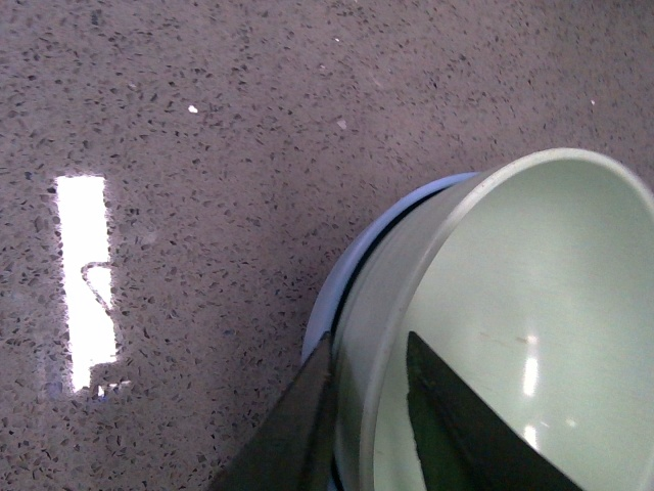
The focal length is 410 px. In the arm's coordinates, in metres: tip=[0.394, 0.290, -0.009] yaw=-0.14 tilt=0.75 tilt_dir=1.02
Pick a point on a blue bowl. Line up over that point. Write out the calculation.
Blue bowl: at (347, 277)
Spot straight below the gripper: (359, 341)
Error right in the image: about 0.001 m
Error up in the image: about 0.017 m
Image right, in the arm's axes = (cos(yaw), sin(yaw)) = (cos(-0.14), sin(-0.14)) = (0.990, -0.140)
Image up, in the arm's axes = (-sin(yaw), cos(yaw)) = (0.140, 0.990)
Move = error right * image right + error up * image up = 0.001 * (0.990, -0.140) + 0.017 * (0.140, 0.990) = (0.003, 0.017) m
New position = tip + move = (0.394, 0.290) + (0.003, 0.017) = (0.397, 0.307) m
Distance to move = sqrt(0.003^2 + 0.017^2) = 0.017 m
Lined up to begin with (within 0.02 m)? 0.017 < 0.02, so yes
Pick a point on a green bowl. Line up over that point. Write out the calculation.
Green bowl: at (531, 308)
Spot straight below the gripper: (359, 341)
Error right in the image: about 0.095 m
Error up in the image: about 0.010 m
Image right, in the arm's axes = (cos(yaw), sin(yaw)) = (cos(-0.14), sin(-0.14)) = (0.990, -0.140)
Image up, in the arm's axes = (-sin(yaw), cos(yaw)) = (0.140, 0.990)
Move = error right * image right + error up * image up = 0.095 * (0.990, -0.140) + 0.010 * (0.140, 0.990) = (0.095, -0.003) m
New position = tip + move = (0.394, 0.290) + (0.095, -0.003) = (0.489, 0.287) m
Distance to move = sqrt(0.095^2 + (-0.003)^2) = 0.095 m
Lined up to begin with (within 0.02 m)? 0.095 >= 0.02, so no
